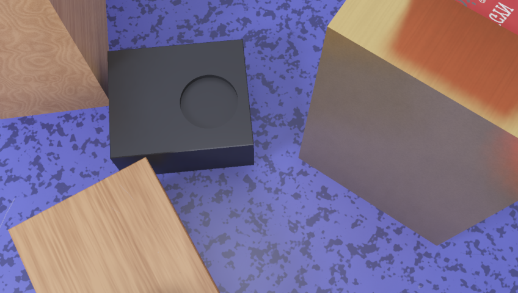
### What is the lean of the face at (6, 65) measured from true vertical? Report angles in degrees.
0

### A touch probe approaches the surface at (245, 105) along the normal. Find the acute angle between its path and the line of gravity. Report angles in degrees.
0

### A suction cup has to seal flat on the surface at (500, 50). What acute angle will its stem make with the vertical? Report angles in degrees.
0

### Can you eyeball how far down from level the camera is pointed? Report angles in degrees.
72

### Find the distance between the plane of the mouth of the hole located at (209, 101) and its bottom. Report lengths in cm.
0.4

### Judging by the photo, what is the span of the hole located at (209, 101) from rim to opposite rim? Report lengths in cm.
3.5

